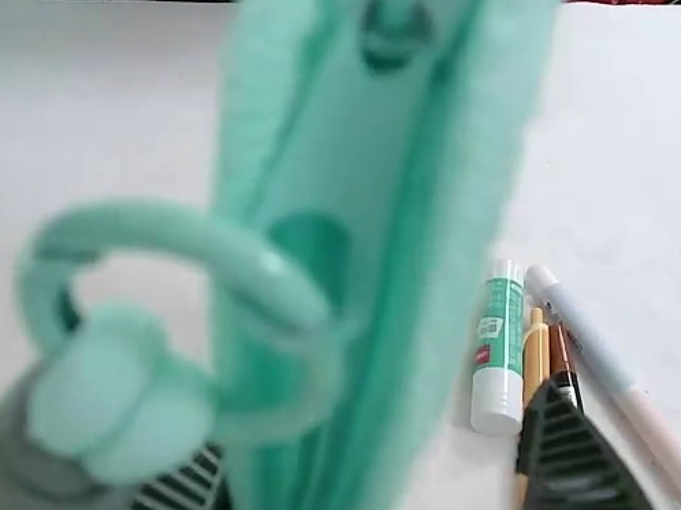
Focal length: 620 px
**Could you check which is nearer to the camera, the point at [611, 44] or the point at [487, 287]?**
the point at [487, 287]

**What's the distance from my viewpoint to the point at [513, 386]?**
236 millimetres

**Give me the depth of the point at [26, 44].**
347 millimetres

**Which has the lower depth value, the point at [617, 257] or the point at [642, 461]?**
the point at [642, 461]

